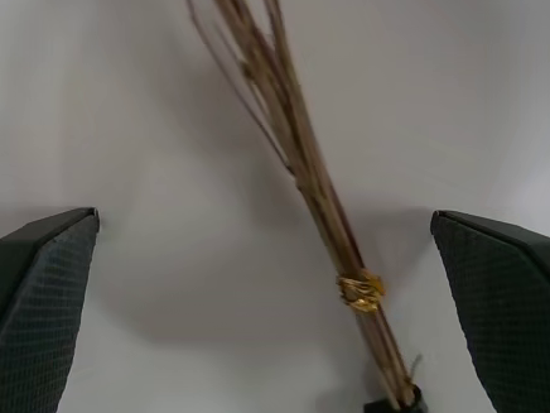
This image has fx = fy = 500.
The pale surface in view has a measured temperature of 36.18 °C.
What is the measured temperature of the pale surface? 36.18 °C
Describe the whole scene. A bundle of thin, dry brown stems, bound with a shiny gold tie, appears against a plain pale grey surface. The lower end of the bundle meets something black at the bottom of the view. Two dark, ridged gripper fingers stand open at the left and right edges.
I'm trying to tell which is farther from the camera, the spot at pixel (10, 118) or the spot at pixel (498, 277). the spot at pixel (10, 118)
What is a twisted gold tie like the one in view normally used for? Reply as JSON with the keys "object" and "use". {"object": "gold tie", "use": "holding things together"}
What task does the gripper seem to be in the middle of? Reaching to grasp a bundle of stems
